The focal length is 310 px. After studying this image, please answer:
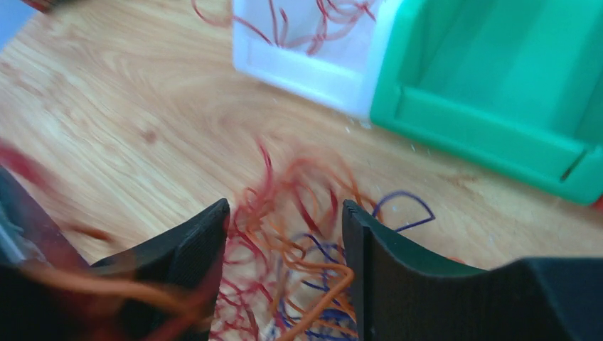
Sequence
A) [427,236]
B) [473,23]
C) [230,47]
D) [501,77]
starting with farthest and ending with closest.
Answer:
1. [230,47]
2. [473,23]
3. [501,77]
4. [427,236]

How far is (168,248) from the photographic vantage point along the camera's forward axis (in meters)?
0.087

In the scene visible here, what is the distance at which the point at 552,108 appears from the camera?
193mm

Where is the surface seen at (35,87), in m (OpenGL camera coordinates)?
(-0.323, 0.099, -0.370)

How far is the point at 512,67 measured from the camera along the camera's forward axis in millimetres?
210

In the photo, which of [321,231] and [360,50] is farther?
[360,50]

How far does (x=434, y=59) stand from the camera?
0.228 m

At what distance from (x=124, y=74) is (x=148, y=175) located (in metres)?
0.137

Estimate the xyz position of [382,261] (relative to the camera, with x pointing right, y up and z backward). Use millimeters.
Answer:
(22, -24, -78)

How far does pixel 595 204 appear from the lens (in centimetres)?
14.8

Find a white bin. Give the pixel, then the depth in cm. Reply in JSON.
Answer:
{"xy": [313, 42], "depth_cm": 26.8}

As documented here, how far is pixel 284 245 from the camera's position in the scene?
0.212 m

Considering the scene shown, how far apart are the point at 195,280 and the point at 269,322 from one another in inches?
4.72

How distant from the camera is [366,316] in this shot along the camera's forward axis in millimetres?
95

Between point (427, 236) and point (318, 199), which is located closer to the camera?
point (427, 236)

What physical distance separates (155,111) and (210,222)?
225 millimetres

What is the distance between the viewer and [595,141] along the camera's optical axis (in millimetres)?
148

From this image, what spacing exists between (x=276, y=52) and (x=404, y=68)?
92 mm
